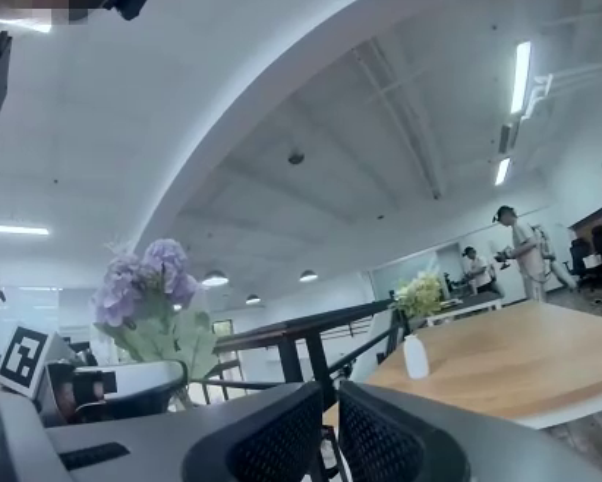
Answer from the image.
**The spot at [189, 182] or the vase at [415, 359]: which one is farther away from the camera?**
the spot at [189, 182]

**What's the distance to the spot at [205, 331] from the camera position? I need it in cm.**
22.0 cm

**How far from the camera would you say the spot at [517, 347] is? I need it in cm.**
41.0 cm

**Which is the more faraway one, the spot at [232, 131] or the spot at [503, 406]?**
the spot at [232, 131]

